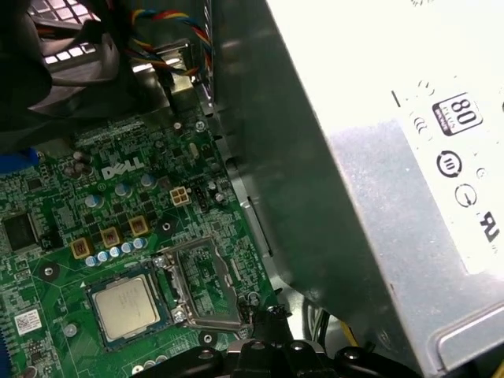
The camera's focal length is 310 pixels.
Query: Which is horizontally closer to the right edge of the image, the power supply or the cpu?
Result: the power supply
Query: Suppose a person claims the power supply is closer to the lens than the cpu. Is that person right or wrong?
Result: right
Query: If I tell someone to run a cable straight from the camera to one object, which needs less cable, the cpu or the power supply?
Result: the power supply
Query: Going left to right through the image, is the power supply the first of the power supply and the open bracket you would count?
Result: no
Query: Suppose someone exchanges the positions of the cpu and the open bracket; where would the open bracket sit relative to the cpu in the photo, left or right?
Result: left
